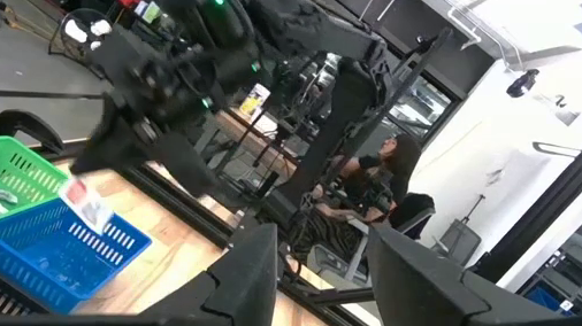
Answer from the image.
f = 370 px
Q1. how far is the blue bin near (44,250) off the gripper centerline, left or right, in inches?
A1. 11.5in to the left

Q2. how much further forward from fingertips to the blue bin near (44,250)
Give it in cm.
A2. ~27.0cm

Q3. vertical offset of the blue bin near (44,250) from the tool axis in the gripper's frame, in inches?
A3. 6.5in down

